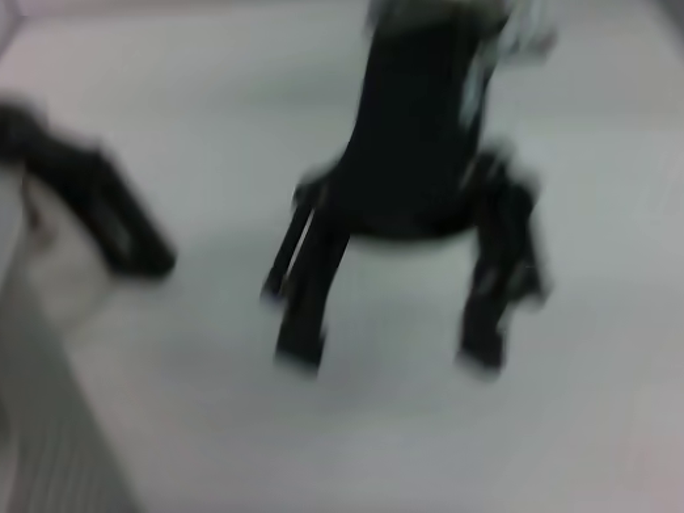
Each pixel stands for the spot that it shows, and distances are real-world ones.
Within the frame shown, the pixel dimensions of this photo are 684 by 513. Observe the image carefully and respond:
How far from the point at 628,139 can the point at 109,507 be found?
1.329 feet

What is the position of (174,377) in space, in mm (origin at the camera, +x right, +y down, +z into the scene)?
(-88, 64, 420)

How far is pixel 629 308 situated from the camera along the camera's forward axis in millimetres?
424

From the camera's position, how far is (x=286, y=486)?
1.196ft

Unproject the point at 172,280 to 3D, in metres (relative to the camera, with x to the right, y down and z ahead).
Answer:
(-0.102, 0.014, 0.477)

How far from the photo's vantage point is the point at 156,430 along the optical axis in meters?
0.396

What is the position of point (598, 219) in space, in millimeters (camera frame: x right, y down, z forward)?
(151, -22, 481)

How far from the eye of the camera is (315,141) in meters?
0.572

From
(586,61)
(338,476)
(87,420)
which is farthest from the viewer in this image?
(586,61)

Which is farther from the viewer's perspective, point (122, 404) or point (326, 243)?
point (122, 404)

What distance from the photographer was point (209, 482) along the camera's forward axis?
370 mm

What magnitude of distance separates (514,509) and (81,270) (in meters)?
0.290

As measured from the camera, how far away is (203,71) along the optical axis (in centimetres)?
66.6

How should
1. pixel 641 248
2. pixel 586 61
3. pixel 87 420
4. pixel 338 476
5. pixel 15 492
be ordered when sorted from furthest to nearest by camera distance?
1. pixel 586 61
2. pixel 641 248
3. pixel 338 476
4. pixel 87 420
5. pixel 15 492

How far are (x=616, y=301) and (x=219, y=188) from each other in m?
0.264

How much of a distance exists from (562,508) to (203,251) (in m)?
0.258

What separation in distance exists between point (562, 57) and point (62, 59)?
0.429m

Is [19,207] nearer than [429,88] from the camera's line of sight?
Yes

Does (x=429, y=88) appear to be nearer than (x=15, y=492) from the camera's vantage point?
No

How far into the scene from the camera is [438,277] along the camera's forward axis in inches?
18.02

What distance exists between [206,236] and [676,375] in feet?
0.916

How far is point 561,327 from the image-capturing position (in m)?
0.419

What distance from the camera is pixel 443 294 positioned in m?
0.447
